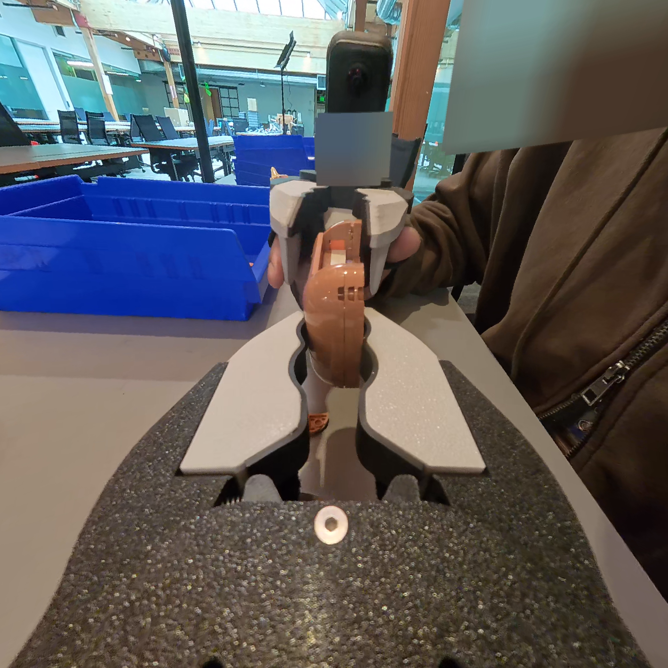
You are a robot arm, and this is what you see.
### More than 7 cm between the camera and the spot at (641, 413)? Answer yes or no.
Yes.

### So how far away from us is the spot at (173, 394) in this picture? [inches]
8.7 in from the camera.

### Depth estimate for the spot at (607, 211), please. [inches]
The depth is 7.6 in.

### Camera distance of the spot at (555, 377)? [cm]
Depth: 22.3 cm.

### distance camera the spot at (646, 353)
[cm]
Maybe 16.9 cm.

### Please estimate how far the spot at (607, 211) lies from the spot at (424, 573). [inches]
Looks like 10.2 in.

